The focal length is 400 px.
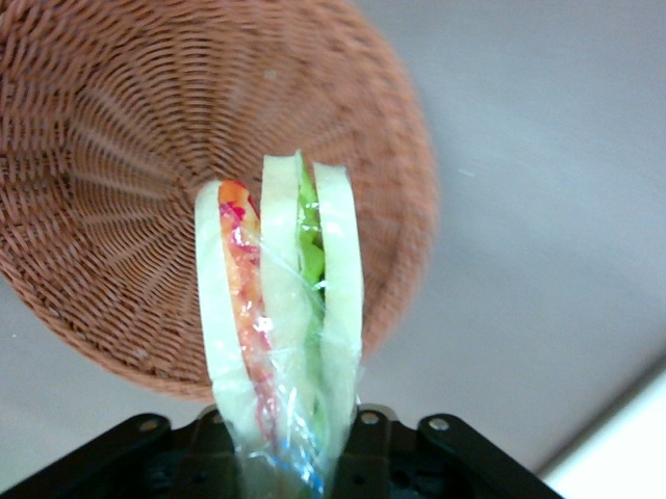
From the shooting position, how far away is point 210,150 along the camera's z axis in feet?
0.90

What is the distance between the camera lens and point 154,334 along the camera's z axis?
1.030 ft

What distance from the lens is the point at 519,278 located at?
30.7 cm

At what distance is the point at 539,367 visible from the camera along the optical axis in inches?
13.21

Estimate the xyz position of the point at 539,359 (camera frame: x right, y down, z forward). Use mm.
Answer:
(169, 86, 333)

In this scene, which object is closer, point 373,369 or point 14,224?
point 14,224

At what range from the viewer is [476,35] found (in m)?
0.25

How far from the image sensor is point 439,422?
0.367 ft

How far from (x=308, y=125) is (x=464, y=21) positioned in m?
0.12

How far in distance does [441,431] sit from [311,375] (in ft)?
0.12

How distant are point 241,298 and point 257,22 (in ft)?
0.63

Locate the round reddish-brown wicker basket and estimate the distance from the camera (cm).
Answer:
(125,156), 27.7 cm

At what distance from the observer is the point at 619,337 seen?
320mm

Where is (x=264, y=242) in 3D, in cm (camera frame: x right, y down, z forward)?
(-2.0, -0.3, 11.3)

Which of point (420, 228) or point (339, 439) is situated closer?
point (339, 439)

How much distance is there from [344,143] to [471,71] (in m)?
0.09

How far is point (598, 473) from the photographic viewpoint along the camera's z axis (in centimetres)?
36.6

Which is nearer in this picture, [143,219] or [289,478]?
[289,478]

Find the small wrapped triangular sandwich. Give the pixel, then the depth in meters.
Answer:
(279, 312), 0.110 meters
